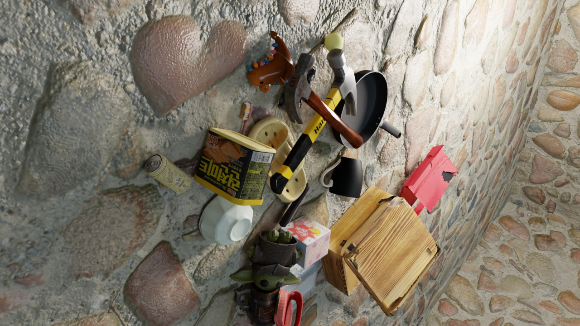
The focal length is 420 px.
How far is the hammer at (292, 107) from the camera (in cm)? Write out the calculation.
Opposite edges: (300, 56), (286, 184)
Actual size parallel to the image plane ≈ 26.7 cm
Apparent size = sqrt((300 - 286)^2 + (184 - 56)^2) = 129 px
Distance from the camera = focal length * actual size / apparent size = 420 * 26.7 / 129 = 86.9 cm
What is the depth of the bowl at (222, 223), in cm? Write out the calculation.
Opposite edges: (201, 214), (250, 230)
Actual size parallel to the image plane ≈ 10.4 cm
Apparent size = sqrt((250 - 201)^2 + (230 - 214)^2) = 52 px
Distance from the camera = focal length * actual size / apparent size = 420 * 10.4 / 52 = 84.0 cm
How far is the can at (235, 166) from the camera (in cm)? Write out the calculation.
Opposite edges: (200, 158), (267, 178)
Actual size parallel to the image plane ≈ 12.4 cm
Apparent size = sqrt((267 - 200)^2 + (178 - 158)^2) = 70 px
Distance from the camera = focal length * actual size / apparent size = 420 * 12.4 / 70 = 74.4 cm
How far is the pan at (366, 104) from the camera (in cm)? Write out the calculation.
Opposite edges: (364, 70), (364, 143)
Actual size parallel to the image plane ≈ 19.7 cm
Apparent size = 143 - 70 = 73 px
Distance from the camera = focal length * actual size / apparent size = 420 * 19.7 / 73 = 113.3 cm
